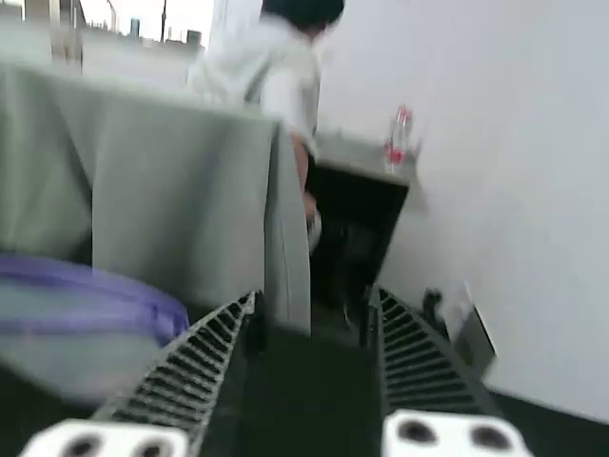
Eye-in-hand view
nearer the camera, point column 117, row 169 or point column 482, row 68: Point column 117, row 169.
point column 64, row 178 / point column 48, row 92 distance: 12.6cm.
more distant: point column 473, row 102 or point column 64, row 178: Point column 473, row 102.
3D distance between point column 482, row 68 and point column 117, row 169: 143.8cm.
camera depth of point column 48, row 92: 61.9cm.
